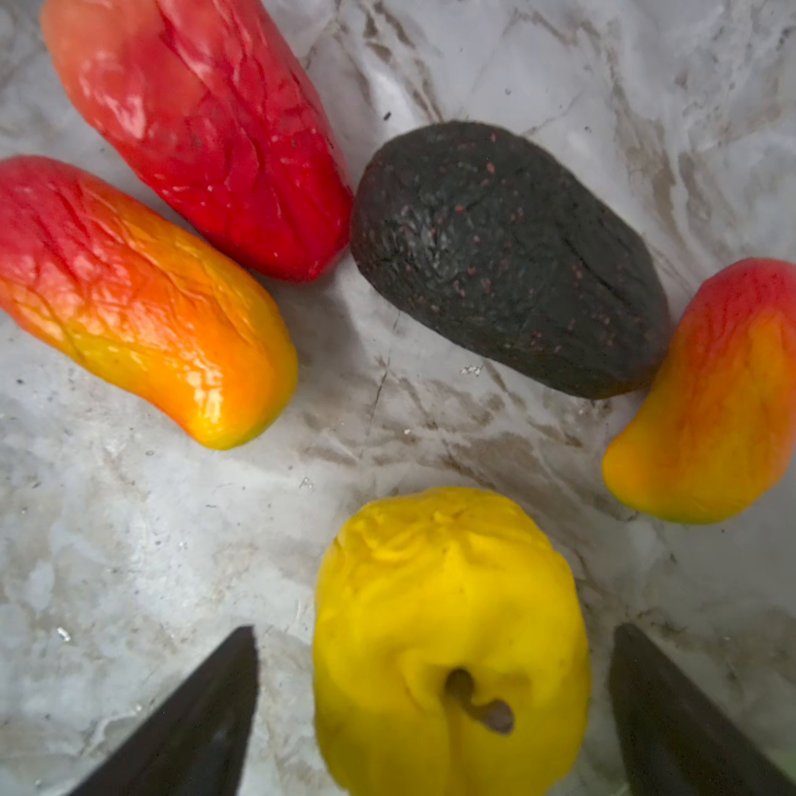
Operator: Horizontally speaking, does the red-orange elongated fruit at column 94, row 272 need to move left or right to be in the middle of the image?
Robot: Right
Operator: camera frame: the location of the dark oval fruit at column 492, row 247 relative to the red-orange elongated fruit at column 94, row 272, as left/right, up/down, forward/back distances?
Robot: Right 3.3 inches, then up 0.3 inches, then forward 0.2 inches
